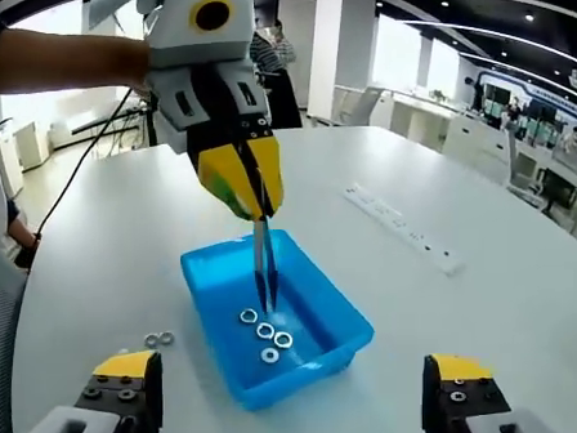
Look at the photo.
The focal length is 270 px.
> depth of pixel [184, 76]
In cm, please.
16.3 centimetres
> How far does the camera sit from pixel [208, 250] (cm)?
27.5 centimetres
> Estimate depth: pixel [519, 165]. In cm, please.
172.1 centimetres
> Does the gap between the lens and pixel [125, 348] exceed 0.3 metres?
no
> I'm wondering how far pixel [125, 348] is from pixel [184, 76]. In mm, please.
248 millimetres
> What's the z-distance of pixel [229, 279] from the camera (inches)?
11.8 inches
